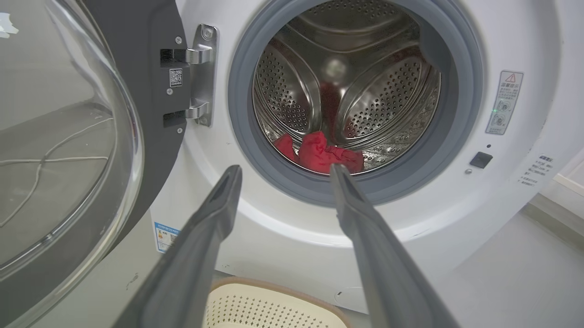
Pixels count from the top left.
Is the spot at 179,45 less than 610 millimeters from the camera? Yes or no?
yes
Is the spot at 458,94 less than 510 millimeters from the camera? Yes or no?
yes
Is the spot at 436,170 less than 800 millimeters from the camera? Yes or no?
yes
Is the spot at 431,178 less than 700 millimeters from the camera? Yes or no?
yes
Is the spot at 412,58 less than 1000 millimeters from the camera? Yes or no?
yes
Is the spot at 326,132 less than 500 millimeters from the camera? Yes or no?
no
